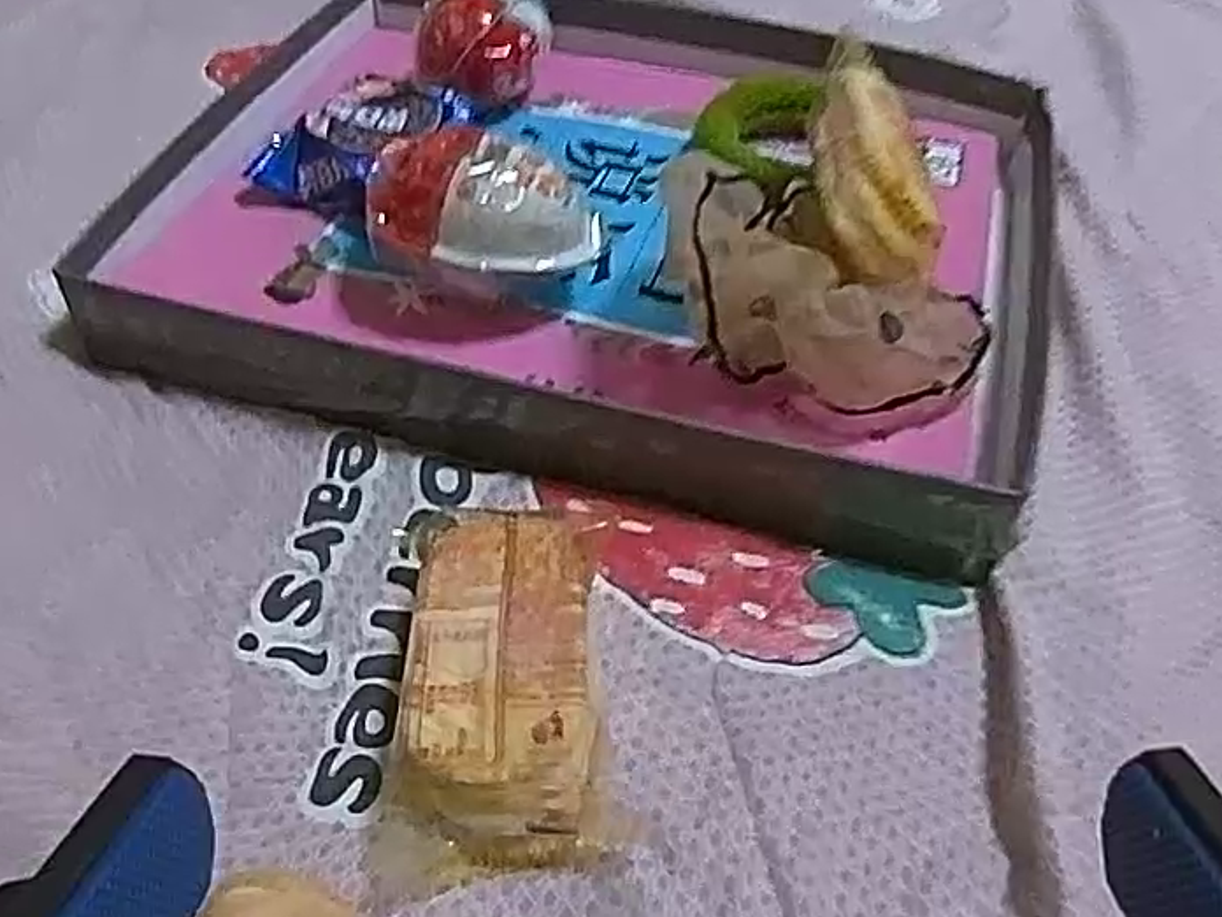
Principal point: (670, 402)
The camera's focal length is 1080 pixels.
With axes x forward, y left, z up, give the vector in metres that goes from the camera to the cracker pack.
(0.217, 0.034, -0.050)

